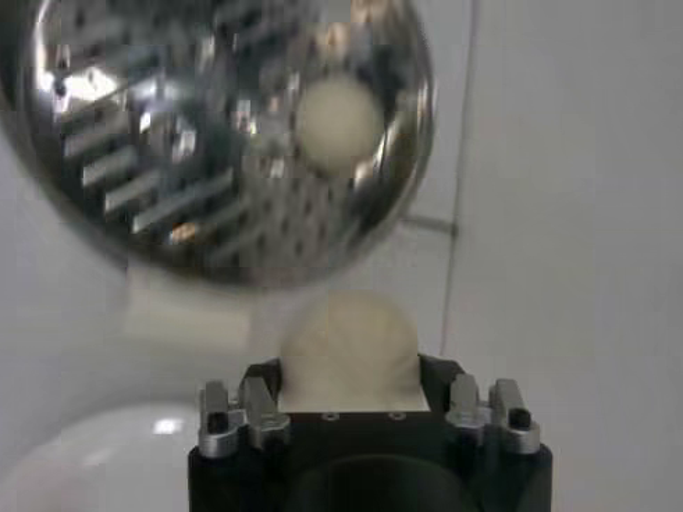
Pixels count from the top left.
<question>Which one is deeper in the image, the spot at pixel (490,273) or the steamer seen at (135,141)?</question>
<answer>spot at pixel (490,273)</answer>
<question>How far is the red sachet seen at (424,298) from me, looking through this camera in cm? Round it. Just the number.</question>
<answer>Can't see any red sachet</answer>
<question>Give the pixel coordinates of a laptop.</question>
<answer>Not in frame</answer>
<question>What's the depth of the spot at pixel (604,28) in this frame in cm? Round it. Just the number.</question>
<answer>76</answer>
